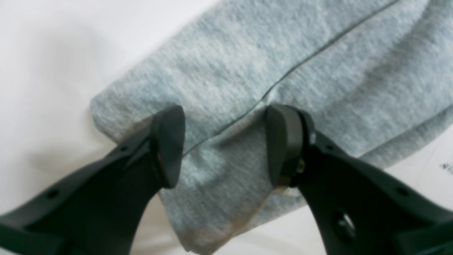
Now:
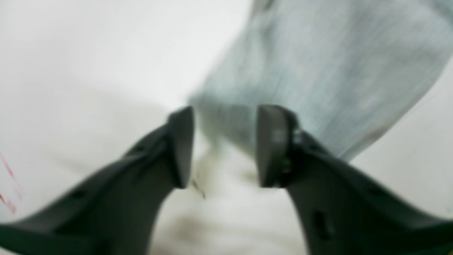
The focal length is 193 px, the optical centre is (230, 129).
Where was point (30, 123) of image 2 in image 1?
out of view
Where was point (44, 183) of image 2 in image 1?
out of view
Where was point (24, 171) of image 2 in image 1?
out of view
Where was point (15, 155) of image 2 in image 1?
out of view
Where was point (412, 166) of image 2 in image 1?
out of view
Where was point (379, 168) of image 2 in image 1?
out of view
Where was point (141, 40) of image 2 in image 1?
out of view
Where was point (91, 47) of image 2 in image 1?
out of view
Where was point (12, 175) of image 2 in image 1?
out of view
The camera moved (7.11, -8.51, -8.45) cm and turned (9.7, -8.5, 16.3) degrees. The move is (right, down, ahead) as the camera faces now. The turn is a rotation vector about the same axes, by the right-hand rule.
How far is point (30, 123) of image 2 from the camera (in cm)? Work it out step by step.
Match in image 1: out of view, so can't triangulate
Estimated depth ~ 26.3 cm
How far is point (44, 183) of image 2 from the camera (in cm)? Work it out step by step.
Match in image 1: out of view, so can't triangulate
Estimated depth ~ 27.0 cm
